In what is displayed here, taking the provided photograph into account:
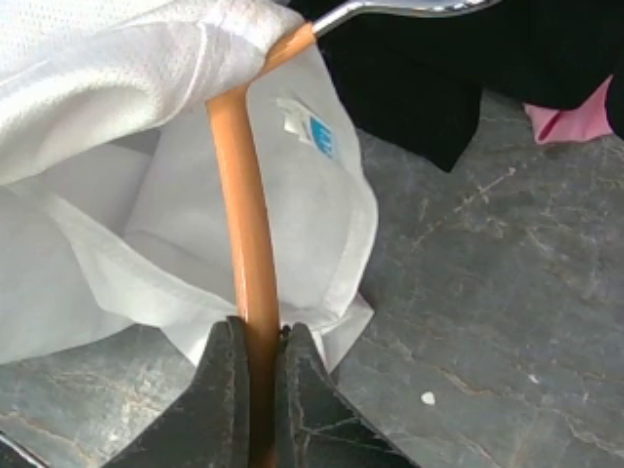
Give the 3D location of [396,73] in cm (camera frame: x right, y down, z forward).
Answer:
(4.6, -8.8, 42.5)

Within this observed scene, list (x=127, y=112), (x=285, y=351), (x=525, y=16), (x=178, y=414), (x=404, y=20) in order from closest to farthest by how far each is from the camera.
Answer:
1. (x=178, y=414)
2. (x=285, y=351)
3. (x=127, y=112)
4. (x=525, y=16)
5. (x=404, y=20)

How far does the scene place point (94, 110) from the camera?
148 mm

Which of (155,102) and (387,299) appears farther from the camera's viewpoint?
(387,299)

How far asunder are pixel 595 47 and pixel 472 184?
0.323ft

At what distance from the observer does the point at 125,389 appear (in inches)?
16.83

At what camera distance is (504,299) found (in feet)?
1.346

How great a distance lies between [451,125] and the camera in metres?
0.420

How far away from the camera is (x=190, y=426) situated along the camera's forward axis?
0.303 ft

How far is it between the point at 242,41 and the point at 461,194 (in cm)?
29.1

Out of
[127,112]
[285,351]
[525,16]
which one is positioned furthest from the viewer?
[525,16]

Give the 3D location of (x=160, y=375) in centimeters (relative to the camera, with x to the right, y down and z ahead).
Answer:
(-8.6, 8.0, 42.6)

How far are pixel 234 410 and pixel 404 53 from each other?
1.143 ft

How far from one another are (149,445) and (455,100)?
14.13 inches

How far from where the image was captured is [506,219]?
418 mm

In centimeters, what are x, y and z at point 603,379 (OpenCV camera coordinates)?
(15.1, 7.5, 39.7)

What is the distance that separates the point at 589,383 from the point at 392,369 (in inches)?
3.99

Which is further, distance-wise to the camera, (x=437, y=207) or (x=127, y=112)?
(x=437, y=207)

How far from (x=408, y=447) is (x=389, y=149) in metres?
0.164

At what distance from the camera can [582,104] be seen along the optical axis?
0.376 metres

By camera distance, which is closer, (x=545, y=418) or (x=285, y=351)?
(x=285, y=351)

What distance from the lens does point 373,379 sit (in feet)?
1.350

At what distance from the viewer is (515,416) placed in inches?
15.71
